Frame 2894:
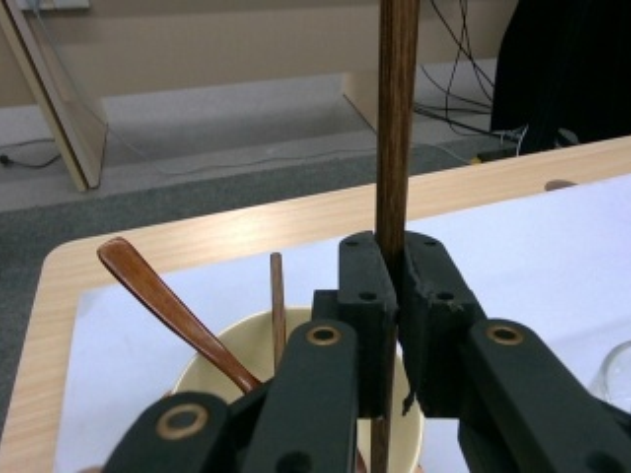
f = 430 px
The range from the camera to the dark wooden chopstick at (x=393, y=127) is 9.0 cm.
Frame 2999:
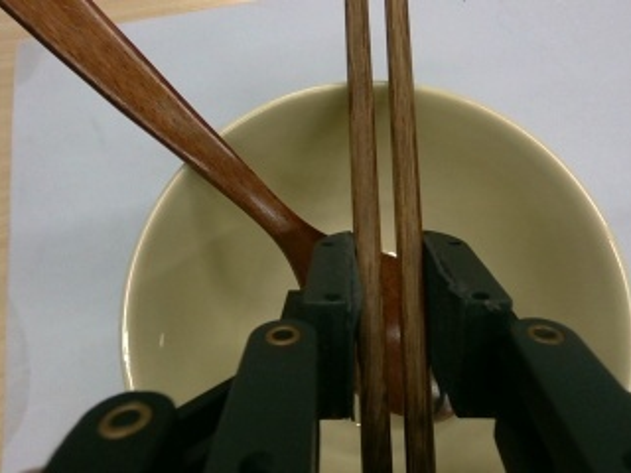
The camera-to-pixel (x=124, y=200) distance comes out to 19.1 cm.
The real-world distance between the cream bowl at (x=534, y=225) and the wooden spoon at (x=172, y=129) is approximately 10.2 cm.
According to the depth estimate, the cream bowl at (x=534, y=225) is 11.9 cm from the camera.
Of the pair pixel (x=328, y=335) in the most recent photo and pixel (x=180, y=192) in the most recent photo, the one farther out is pixel (x=180, y=192) in the most recent photo.
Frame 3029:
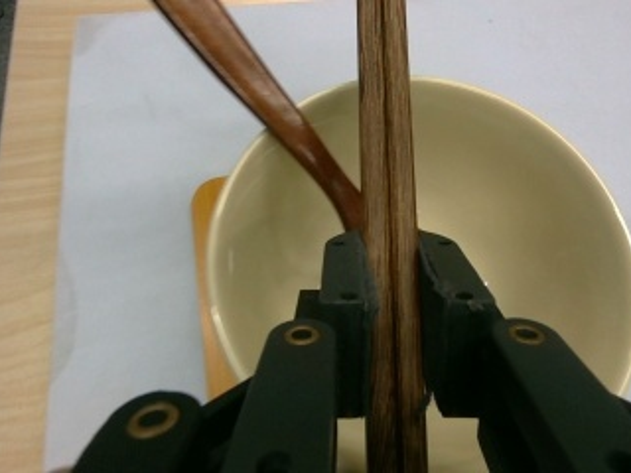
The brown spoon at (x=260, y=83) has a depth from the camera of 12.2 cm.
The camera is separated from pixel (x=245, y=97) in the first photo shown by 225.2 cm.
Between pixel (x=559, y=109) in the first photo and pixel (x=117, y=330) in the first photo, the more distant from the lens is pixel (x=559, y=109) in the first photo.
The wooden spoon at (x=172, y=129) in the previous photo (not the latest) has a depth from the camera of 10.7 cm.
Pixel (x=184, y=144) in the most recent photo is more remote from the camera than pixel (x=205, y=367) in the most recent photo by 4.1 cm.
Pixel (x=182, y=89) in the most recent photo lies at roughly 22.2 cm from the camera.
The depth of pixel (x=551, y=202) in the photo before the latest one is 11.2 cm.
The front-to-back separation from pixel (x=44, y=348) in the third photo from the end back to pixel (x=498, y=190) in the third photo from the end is 13.7 cm.
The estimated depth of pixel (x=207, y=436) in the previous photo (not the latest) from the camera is 6.7 cm.
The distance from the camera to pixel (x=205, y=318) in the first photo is 33.0 cm.
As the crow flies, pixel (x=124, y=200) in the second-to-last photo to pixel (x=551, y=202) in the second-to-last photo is 16.6 cm.
